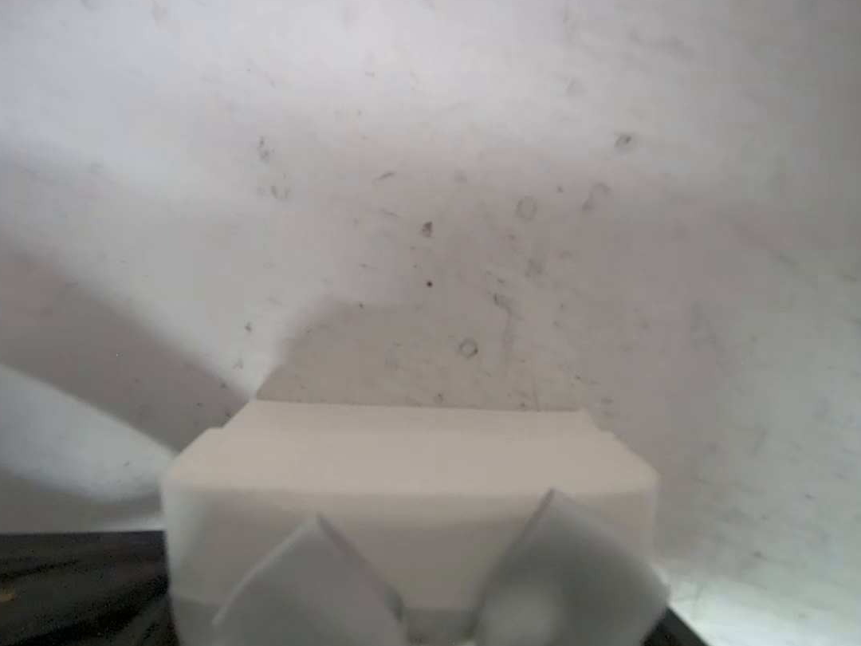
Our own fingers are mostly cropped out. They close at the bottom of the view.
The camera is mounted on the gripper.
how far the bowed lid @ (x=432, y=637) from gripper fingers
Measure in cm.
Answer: 2.2 cm
